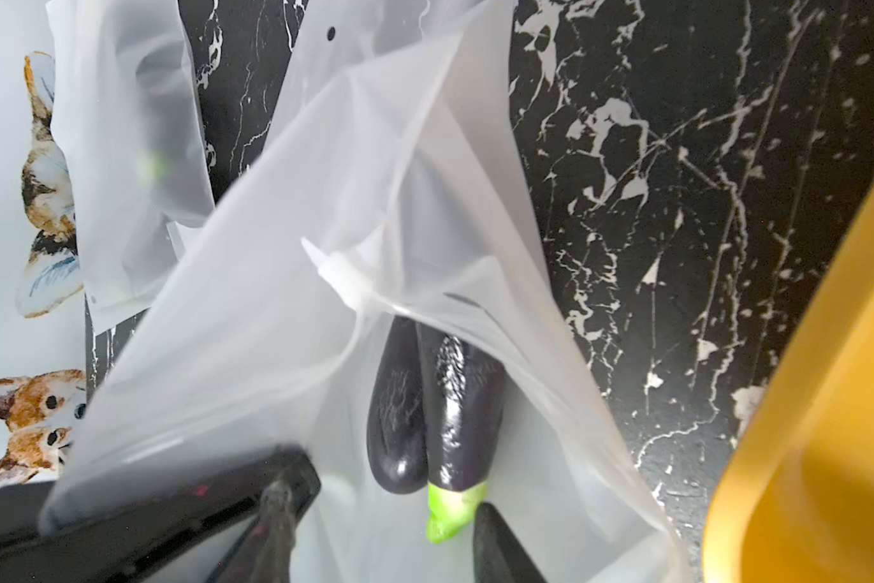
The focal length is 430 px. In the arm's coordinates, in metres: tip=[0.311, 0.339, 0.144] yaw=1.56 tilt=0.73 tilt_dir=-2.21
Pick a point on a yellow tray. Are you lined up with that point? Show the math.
Yellow tray: pixel (858, 540)
Where the gripper would land if lowered vertically: (548, 384)
Offset right in the picture ≈ 0.101 m
Offset up in the picture ≈ -0.030 m
Picture right, in the arm's axes = (cos(yaw), sin(yaw)) = (cos(1.56), sin(1.56)) = (0.011, 1.000)
Picture up, in the arm's axes = (-sin(yaw), cos(yaw)) = (-1.000, 0.011)
Move = offset right * picture right + offset up * picture up = 0.101 * (0.011, 1.000) + (-0.030) * (-1.000, 0.011) = (0.031, 0.101) m
Target = tip + move = (0.311, 0.339) + (0.031, 0.101) = (0.342, 0.440) m
Distance to move = sqrt(0.031^2 + 0.101^2) = 0.106 m
Lined up (within 0.02 m)? 0.106 >= 0.02, so no
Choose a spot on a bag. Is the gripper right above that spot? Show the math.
Bag: pixel (127, 123)
Where the gripper would land if lowered vertically: (548, 384)
Offset right in the picture ≈ -0.293 m
Offset up in the picture ≈ 0.144 m
Picture right, in the arm's axes = (cos(yaw), sin(yaw)) = (cos(1.56), sin(1.56)) = (0.011, 1.000)
Picture up, in the arm's axes = (-sin(yaw), cos(yaw)) = (-1.000, 0.011)
Move = offset right * picture right + offset up * picture up = -0.293 * (0.011, 1.000) + 0.144 * (-1.000, 0.011) = (-0.147, -0.291) m
Target = tip + move = (0.311, 0.339) + (-0.147, -0.291) = (0.164, 0.048) m
Distance to move = sqrt((-0.147)^2 + (-0.291)^2) = 0.326 m
Lined up (within 0.02 m)? 0.326 >= 0.02, so no
